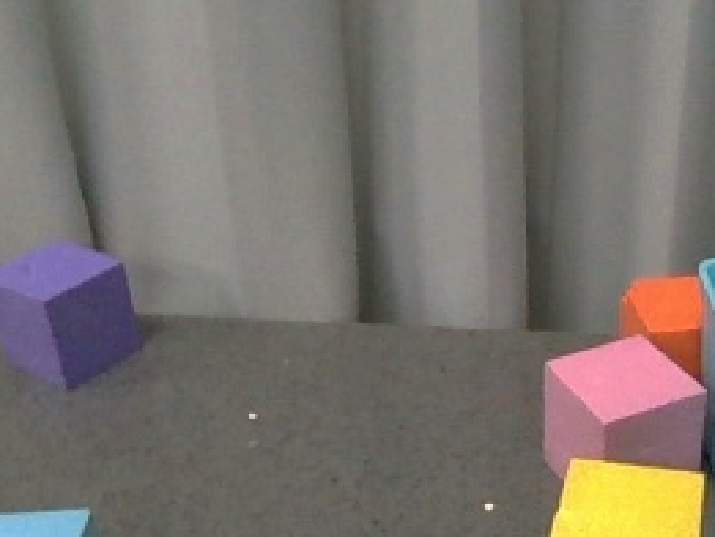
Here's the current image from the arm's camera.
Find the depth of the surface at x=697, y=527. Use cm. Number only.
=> 41.6
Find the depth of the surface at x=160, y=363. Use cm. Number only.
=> 69.1
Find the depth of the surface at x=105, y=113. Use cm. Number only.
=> 71.7
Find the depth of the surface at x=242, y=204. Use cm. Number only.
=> 69.9
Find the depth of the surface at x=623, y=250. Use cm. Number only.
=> 69.9
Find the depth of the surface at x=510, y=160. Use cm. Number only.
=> 65.7
